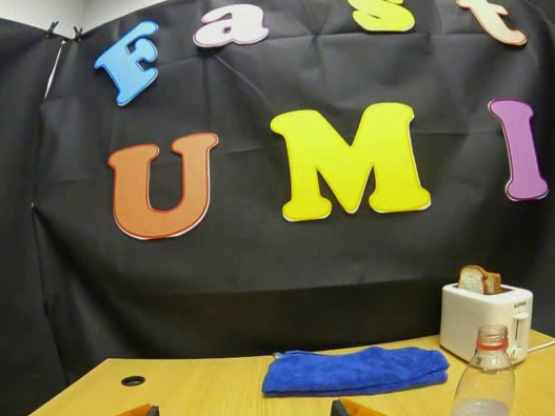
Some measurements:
Measured from the camera, the closer of the surface at x=469, y=232 and the surface at x=309, y=46 is the surface at x=469, y=232.
From the surface at x=469, y=232 to the surface at x=268, y=178 it is 48 cm.
Measured from the camera, the surface at x=502, y=90 is 69 cm away.
The depth of the surface at x=442, y=152 is 71 cm.
The depth of the surface at x=189, y=72 is 87 cm.
Straight-line distance, the surface at x=189, y=72 to the surface at x=295, y=145: 41 cm.
